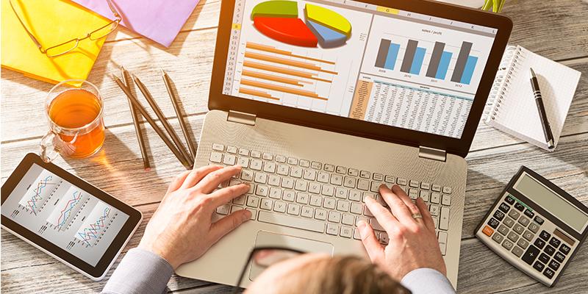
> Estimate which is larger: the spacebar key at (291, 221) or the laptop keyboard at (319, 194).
The laptop keyboard
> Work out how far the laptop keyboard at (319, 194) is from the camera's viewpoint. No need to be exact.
1.4m
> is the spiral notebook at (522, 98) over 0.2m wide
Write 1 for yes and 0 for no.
0
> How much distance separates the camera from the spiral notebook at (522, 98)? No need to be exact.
1.5m
